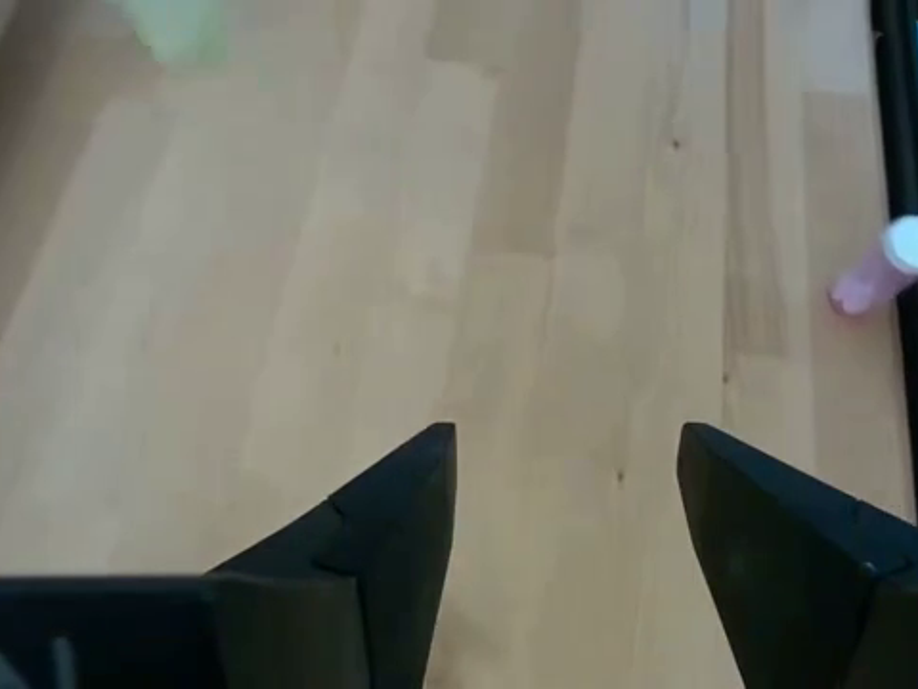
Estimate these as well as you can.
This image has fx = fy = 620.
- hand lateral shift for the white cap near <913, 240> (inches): 7 to the right
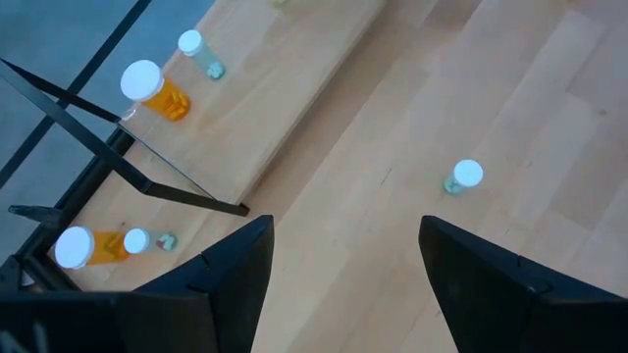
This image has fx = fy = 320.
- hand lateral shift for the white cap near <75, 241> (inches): 11 to the left
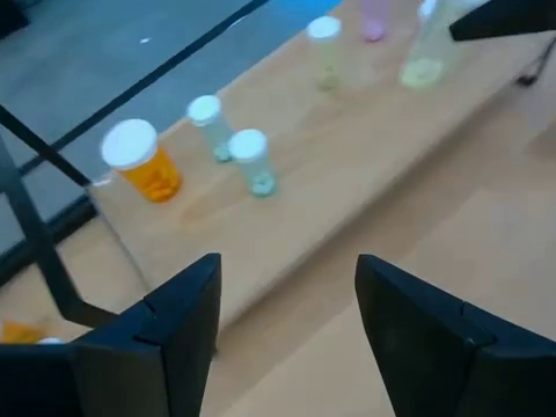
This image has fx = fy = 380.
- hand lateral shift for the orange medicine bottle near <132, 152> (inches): 4 to the left
